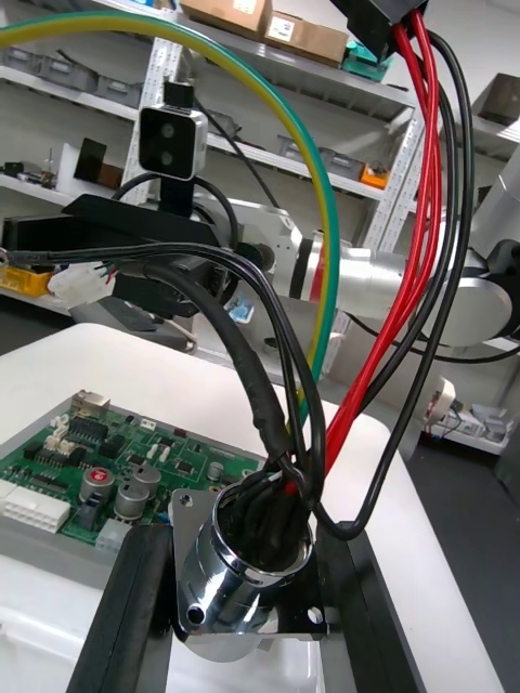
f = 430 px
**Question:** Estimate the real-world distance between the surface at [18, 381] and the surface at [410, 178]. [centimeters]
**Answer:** 234.7

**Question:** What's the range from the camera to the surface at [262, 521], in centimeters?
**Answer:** 8.7

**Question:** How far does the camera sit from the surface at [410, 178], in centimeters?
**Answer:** 237.6

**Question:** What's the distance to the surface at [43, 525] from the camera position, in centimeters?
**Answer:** 22.1

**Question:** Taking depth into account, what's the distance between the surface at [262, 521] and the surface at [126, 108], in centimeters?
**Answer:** 265.5

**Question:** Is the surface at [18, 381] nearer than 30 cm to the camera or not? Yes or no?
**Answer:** No

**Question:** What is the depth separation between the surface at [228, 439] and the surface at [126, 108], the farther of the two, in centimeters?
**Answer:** 160.9

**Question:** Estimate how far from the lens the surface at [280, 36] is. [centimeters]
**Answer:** 201.7

